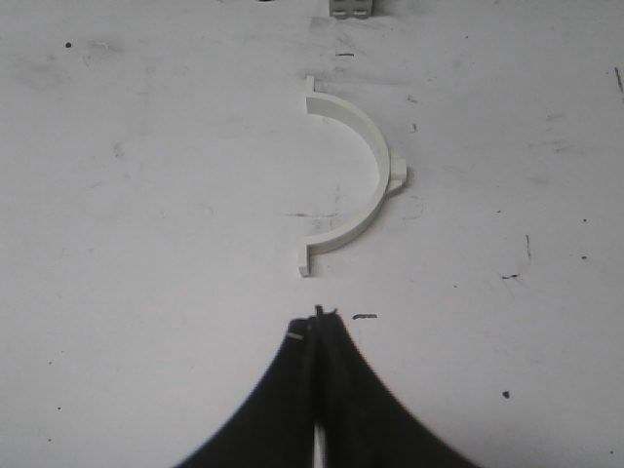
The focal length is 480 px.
1. What depth does the camera see point (246, 245) at?
A: 22.4 cm B: 33.4 cm
B: 33.4 cm
2. camera to point (41, 246) distance pls
A: 34.2 cm B: 71.4 cm
A: 34.2 cm
3. Which is the far one, point (267, 158) or point (552, 370)?
A: point (267, 158) B: point (552, 370)
A: point (267, 158)
4. I want to know how far point (272, 256) is from the camera.
A: 73.5 cm B: 33.0 cm C: 49.2 cm D: 109.8 cm
B: 33.0 cm
5. How far is point (87, 408) from where the picture was taken?
A: 46.3 cm B: 29.7 cm C: 12.2 cm D: 19.0 cm
B: 29.7 cm
6. How far is point (246, 245) from point (133, 359)?
A: 10.2 cm B: 6.6 cm C: 15.6 cm D: 24.0 cm
A: 10.2 cm
7. Say whether point (133, 359) is located less than 19 cm from the camera that shot this.
A: Yes B: No
B: No
